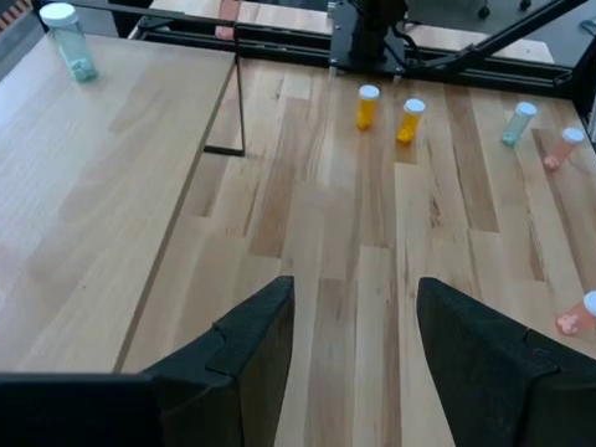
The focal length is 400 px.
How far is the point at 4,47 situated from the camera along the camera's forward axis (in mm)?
2334

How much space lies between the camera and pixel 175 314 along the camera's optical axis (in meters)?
0.42

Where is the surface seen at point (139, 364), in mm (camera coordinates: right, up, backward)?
(-149, -133, -388)

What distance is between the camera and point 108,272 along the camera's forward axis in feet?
0.93

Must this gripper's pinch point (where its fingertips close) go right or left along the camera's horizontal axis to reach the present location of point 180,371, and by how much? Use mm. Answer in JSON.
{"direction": "left", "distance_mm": 35}

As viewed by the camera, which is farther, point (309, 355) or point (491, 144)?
point (491, 144)

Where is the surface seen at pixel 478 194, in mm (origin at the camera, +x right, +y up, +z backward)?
(244, 40, -526)

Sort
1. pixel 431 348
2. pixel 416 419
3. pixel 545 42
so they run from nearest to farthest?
pixel 431 348 → pixel 416 419 → pixel 545 42

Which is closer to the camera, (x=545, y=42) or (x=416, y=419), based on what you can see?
(x=416, y=419)

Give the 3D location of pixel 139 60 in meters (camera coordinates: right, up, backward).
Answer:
(-0.159, 0.164, -0.416)

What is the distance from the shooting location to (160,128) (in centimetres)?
36.1

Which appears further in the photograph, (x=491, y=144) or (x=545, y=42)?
(x=545, y=42)

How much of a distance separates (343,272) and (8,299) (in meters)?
0.30

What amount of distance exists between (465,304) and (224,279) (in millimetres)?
378

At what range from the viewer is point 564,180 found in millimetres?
549

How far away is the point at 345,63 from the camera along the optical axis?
2.131 feet

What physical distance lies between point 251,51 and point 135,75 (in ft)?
1.05

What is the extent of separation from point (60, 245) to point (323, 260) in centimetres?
25.9

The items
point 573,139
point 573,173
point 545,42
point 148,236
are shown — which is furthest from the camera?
point 545,42

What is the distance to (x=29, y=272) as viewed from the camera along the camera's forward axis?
0.28m

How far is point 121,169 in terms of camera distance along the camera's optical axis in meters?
0.33

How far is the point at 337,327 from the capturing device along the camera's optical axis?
1.359 feet

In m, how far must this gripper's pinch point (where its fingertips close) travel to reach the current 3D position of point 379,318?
0.33

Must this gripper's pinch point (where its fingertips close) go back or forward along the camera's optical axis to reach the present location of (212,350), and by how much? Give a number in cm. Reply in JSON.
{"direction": "back", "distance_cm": 4.3}

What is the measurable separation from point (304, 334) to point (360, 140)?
0.30m

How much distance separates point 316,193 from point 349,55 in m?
0.28

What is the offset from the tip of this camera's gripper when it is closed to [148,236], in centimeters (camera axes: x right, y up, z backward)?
(-12.6, 1.1, -19.0)
